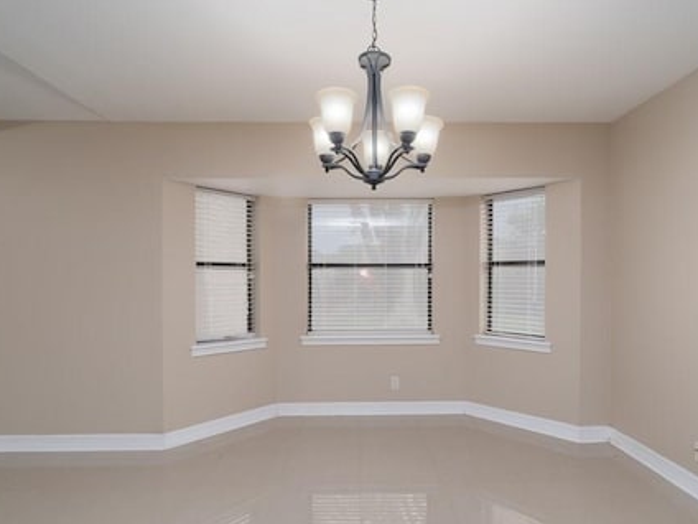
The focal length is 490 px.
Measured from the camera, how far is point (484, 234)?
171 inches

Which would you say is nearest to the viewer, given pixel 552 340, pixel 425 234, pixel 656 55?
pixel 656 55

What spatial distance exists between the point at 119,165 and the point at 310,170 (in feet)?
4.68

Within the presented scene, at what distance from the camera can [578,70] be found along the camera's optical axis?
9.26ft

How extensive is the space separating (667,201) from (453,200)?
69.7 inches

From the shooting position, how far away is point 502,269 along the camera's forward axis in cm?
425

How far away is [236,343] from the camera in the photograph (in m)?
4.16

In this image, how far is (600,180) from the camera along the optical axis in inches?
146

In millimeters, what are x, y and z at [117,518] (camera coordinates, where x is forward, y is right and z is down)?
(2722, -1268, 1413)

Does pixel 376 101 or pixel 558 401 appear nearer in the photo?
pixel 376 101

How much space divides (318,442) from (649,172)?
3.09m

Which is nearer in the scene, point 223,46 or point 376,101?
point 376,101

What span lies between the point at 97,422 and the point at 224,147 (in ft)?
7.46

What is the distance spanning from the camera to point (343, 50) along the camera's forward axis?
2.63 meters

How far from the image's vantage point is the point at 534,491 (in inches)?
114

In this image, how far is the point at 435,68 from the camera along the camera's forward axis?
2826 mm

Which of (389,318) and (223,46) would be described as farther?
(389,318)

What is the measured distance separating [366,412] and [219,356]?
137 centimetres

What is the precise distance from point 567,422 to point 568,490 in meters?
0.86

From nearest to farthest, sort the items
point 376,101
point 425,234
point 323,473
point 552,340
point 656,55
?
point 376,101 < point 656,55 < point 323,473 < point 552,340 < point 425,234

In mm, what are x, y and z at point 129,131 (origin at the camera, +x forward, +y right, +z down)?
(3835, -1636, -973)

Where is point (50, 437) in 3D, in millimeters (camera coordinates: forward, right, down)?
(3740, -2219, 1313)

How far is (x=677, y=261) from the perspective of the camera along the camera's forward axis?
2926 mm
